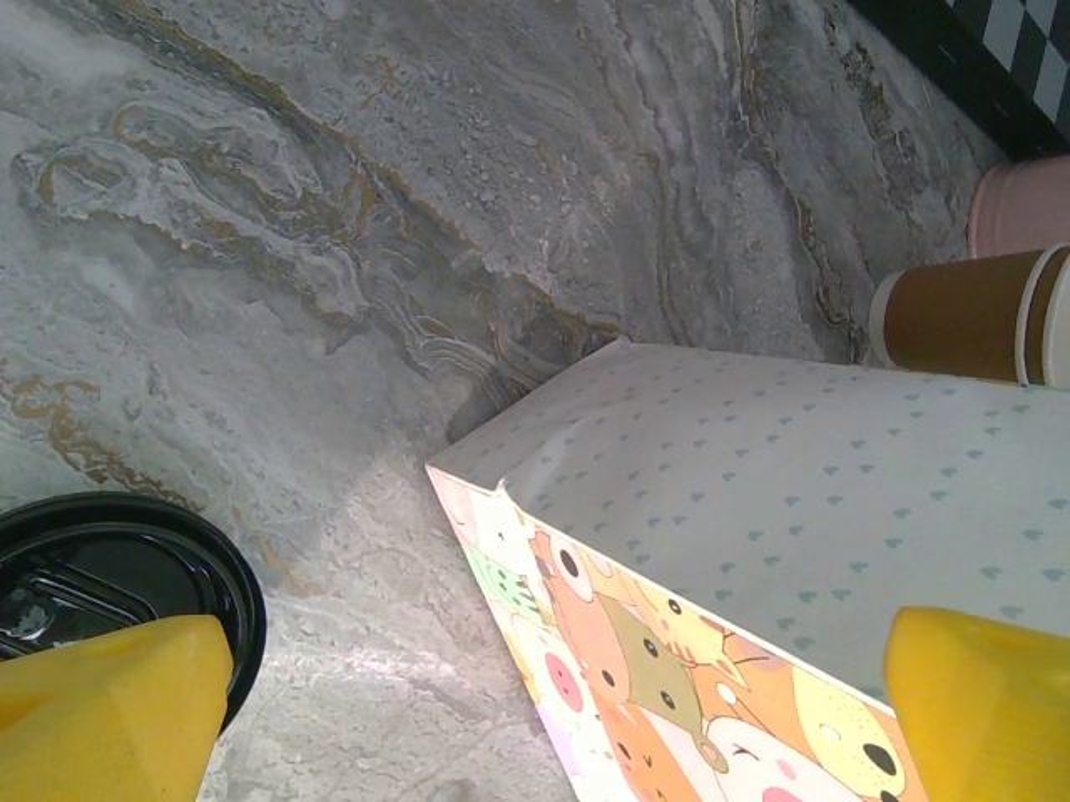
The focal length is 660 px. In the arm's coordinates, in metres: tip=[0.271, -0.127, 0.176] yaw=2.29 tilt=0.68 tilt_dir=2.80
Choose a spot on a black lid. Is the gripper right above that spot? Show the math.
Black lid: pixel (94, 563)
Spot straight below the gripper: (277, 452)
Gap right in the image ≈ -0.056 m
Gap up in the image ≈ -0.024 m
Image right, in the arm's axes = (cos(yaw), sin(yaw)) = (cos(2.29), sin(2.29)) = (-0.659, 0.752)
Image up, in the arm's axes = (-sin(yaw), cos(yaw)) = (-0.752, -0.659)
Move = gap right × image right + gap up × image up = -0.056 × (-0.659, 0.752) + (-0.024) × (-0.752, -0.659) = (0.055, -0.026) m
New position = tip + move = (0.271, -0.127) + (0.055, -0.026) = (0.326, -0.153) m
Distance to move = √(0.055² + (-0.026)²) = 0.061 m
Lined up (within 0.02 m)? 0.061 ≥ 0.02, so no
